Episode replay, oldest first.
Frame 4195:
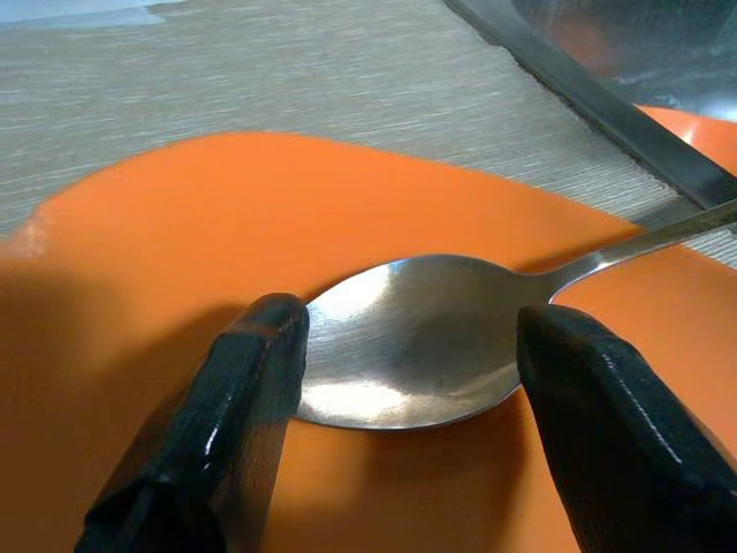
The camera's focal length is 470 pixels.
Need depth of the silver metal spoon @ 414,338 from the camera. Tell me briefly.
It's 11.5cm away.
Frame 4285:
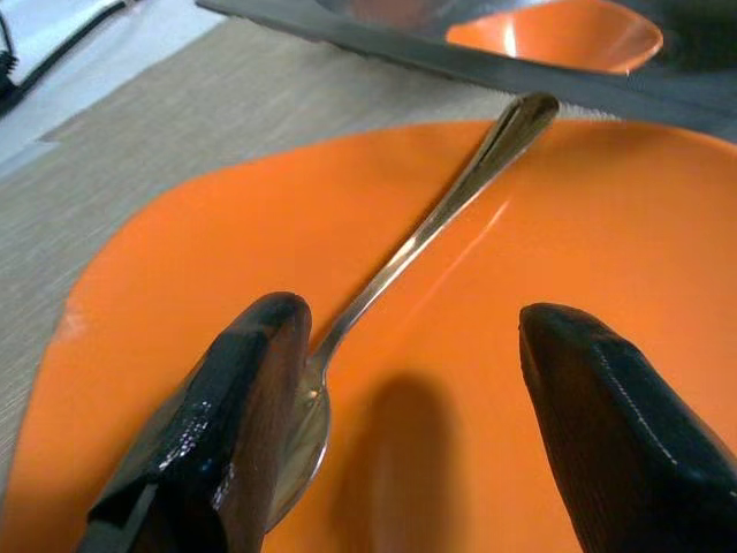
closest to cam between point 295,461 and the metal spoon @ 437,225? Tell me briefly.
The closer one is point 295,461.
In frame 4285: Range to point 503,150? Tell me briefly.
Roughly 16.9cm.
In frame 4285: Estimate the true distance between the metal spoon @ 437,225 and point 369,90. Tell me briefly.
Approximately 10.9cm.
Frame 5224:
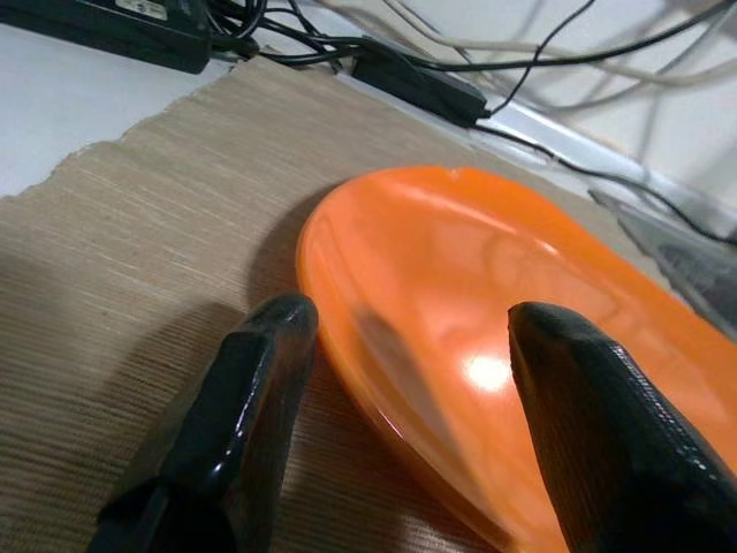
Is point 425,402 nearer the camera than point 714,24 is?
Yes.
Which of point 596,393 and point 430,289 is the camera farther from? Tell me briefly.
Point 430,289 is further.
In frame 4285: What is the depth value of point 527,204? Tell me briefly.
Looks like 16.2cm.
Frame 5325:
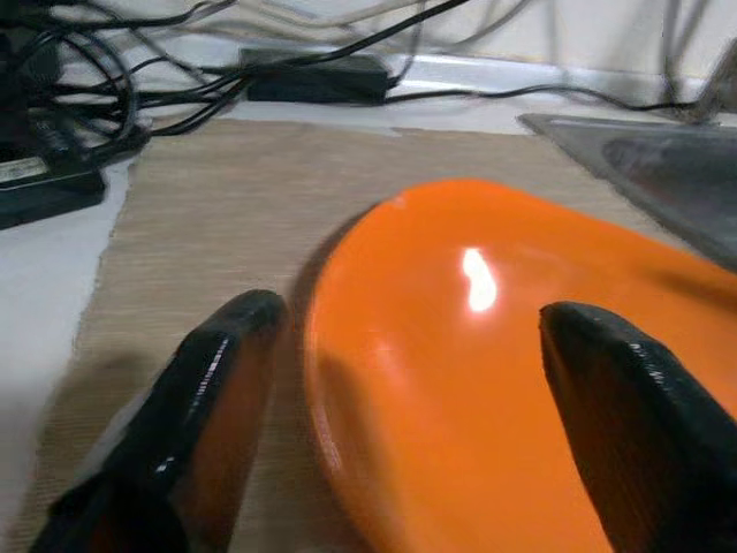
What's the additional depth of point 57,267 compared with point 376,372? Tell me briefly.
By about 4.1cm.
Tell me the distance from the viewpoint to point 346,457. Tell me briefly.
I'd estimate 13.0cm.
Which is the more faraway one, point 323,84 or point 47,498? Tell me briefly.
The farther one is point 323,84.
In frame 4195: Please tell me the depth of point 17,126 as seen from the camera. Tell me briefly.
17.0cm.
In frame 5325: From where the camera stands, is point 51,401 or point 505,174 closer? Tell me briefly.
Point 51,401 is closer.
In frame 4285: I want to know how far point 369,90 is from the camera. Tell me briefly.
Point 369,90 sits about 23.6cm away.
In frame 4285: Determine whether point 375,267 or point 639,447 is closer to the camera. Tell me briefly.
I'd say point 639,447.
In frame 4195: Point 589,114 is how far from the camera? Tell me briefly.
Its depth is about 18.9cm.
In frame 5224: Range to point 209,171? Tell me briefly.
18.1cm, roughly.
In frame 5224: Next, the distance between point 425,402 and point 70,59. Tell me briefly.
22.5cm
